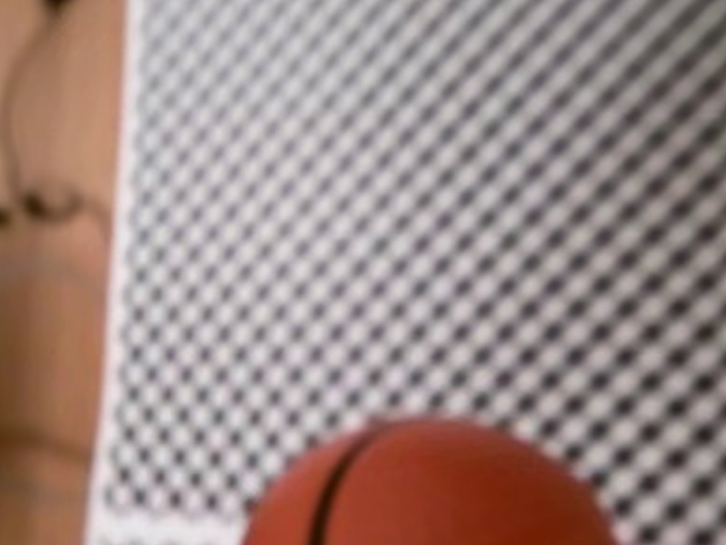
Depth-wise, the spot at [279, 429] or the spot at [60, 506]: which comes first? the spot at [279, 429]
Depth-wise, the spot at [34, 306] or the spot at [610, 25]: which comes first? the spot at [610, 25]
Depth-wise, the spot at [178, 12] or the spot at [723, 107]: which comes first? the spot at [723, 107]
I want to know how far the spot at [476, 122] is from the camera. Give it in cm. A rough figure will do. approximately 20 cm
